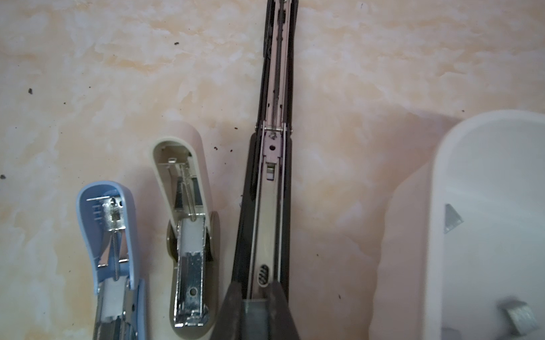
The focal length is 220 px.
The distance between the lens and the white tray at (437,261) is 93 millimetres.
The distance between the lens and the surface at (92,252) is 118 millimetres.
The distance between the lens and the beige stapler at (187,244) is 125 millimetres.
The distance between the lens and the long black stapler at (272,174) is 139 millimetres.
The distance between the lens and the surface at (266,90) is 163 millimetres.
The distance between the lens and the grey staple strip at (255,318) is 77 millimetres.
